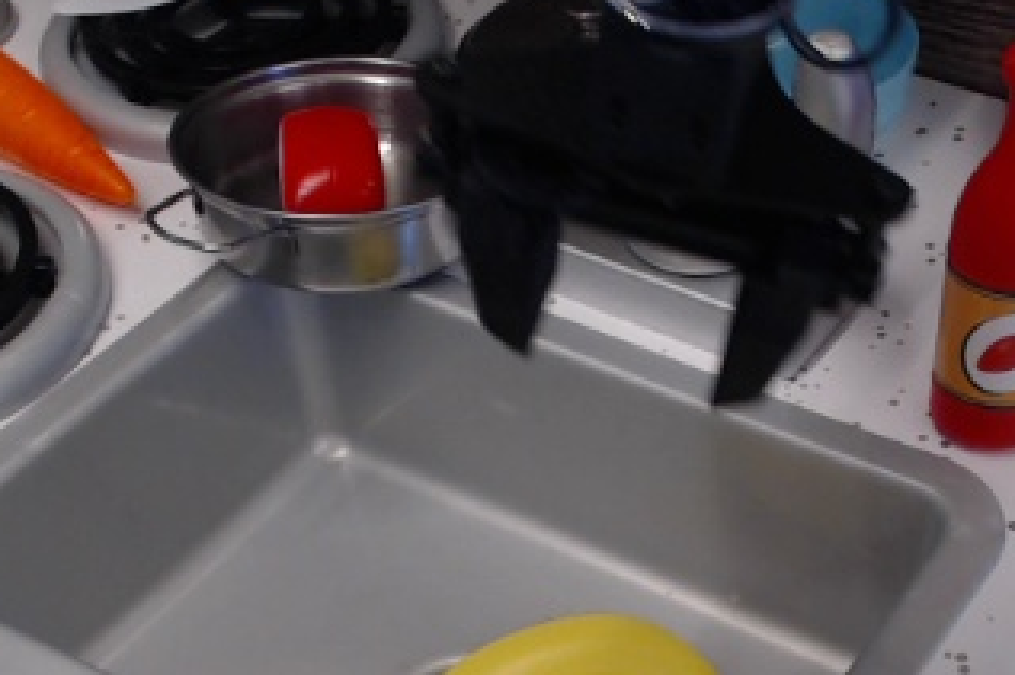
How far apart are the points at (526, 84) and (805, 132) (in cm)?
5.7
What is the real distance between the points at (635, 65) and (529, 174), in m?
0.048
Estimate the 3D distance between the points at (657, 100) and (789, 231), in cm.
4.3
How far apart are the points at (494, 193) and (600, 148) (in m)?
0.027
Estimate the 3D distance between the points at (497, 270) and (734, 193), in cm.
6.0
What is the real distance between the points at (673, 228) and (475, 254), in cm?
4.3
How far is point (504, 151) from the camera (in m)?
0.399
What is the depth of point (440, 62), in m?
0.391
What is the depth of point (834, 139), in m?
0.397
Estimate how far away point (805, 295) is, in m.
0.400
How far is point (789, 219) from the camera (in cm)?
39.8
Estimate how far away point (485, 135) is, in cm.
39.7
